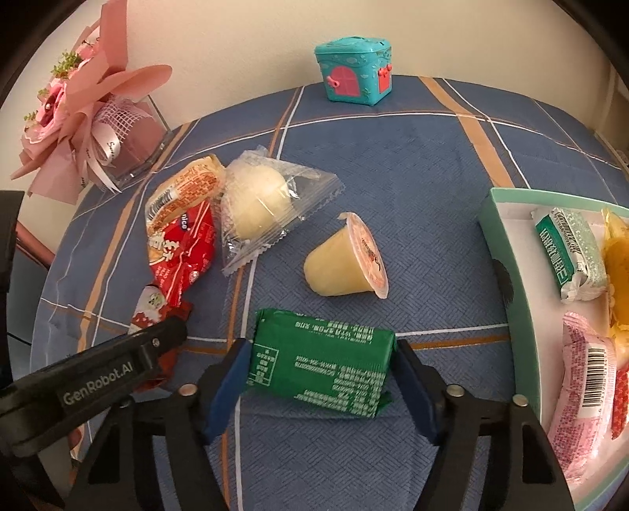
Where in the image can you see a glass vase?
(145, 155)

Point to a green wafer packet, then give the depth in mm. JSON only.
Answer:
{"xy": [320, 363], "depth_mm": 101}

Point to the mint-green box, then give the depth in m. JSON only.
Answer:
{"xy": [508, 267], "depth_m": 0.104}

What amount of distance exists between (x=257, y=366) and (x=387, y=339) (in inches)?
2.42

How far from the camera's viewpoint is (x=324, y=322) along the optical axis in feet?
0.36

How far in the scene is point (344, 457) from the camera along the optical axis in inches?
3.89

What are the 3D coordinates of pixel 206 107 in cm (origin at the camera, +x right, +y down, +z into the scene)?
(-20.4, -30.7, 32.5)

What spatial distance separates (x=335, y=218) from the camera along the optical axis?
6.41 inches

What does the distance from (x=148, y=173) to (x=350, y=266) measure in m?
0.37

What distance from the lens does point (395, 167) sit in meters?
0.17

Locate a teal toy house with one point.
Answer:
(354, 69)

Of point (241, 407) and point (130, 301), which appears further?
point (130, 301)

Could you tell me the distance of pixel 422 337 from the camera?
11.9 centimetres

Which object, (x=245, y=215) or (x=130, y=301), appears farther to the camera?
(x=130, y=301)

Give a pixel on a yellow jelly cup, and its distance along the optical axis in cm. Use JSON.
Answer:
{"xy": [346, 259], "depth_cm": 10.9}

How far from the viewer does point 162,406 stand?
6.4cm

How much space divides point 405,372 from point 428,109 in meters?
0.28

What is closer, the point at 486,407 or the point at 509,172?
the point at 486,407

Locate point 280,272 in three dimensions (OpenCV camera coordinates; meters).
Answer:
(-0.024, -0.003, 0.154)

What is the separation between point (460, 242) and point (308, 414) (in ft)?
0.45

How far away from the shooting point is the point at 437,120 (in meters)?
0.19

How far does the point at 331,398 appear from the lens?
0.306ft
